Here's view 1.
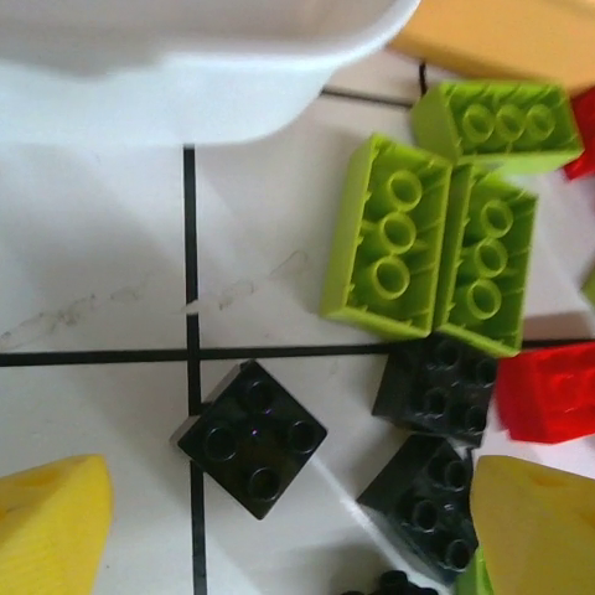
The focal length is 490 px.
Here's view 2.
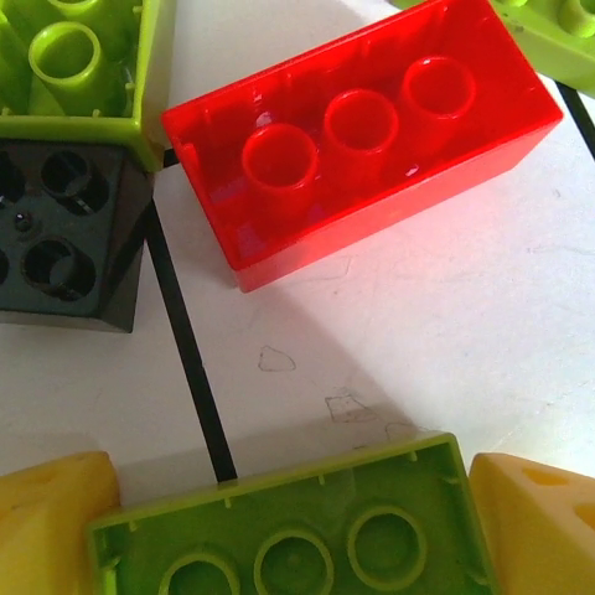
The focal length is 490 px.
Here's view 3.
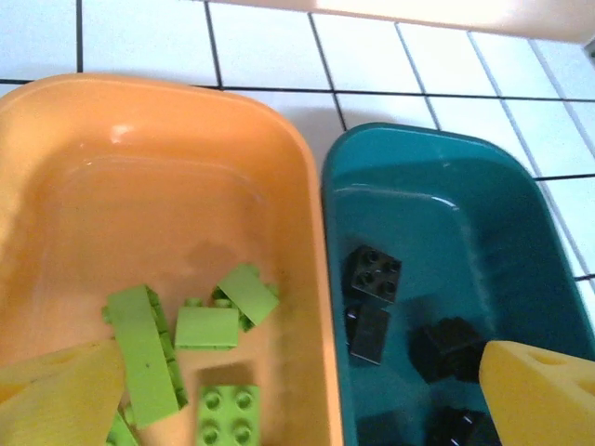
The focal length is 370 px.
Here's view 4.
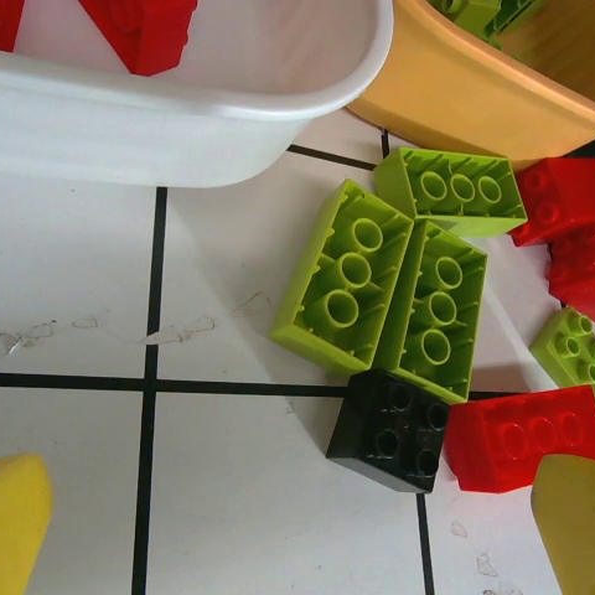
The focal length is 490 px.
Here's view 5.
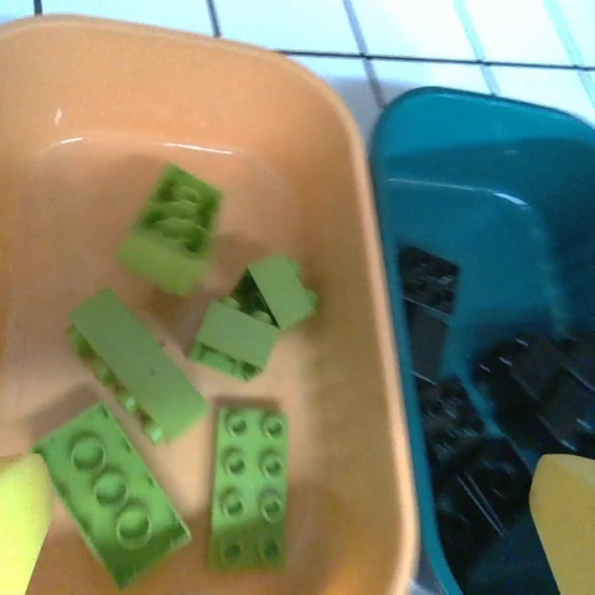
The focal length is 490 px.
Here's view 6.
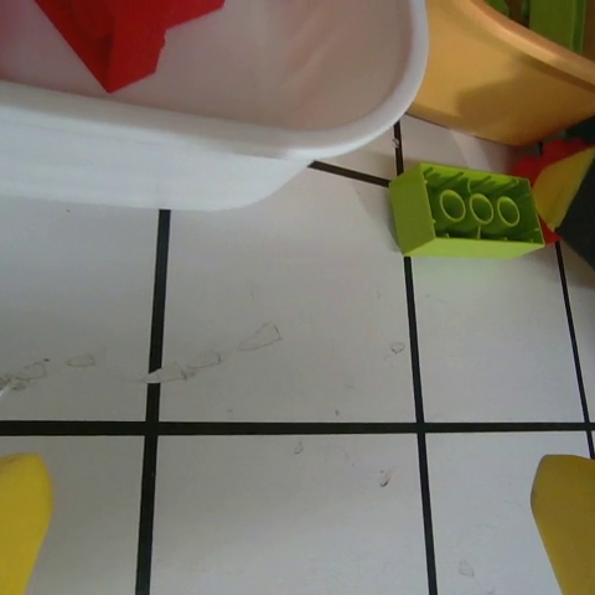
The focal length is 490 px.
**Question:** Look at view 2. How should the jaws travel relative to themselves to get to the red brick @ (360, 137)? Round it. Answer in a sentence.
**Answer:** I'd say 1 centimetre to the right, 6 centimetres up and 2 centimetres forward.

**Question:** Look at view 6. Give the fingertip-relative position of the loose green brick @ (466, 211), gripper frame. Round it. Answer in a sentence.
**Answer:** Move 7 centimetres to the right, 2 centimetres up and 12 centimetres forward.

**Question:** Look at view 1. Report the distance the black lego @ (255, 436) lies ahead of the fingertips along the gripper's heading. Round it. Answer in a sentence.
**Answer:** I'd say 3 centimetres.

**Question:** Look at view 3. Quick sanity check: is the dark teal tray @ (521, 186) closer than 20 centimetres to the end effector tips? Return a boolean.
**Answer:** false

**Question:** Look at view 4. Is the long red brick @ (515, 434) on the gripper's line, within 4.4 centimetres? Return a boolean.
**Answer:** false

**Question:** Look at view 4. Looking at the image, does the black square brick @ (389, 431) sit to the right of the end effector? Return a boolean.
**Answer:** true

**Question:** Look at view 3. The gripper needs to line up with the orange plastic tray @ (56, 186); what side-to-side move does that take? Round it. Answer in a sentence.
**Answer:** It's 14 centimetres to the left.

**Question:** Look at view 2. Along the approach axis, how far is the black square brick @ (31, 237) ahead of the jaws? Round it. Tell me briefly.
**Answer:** Looks like 1 centimetre.

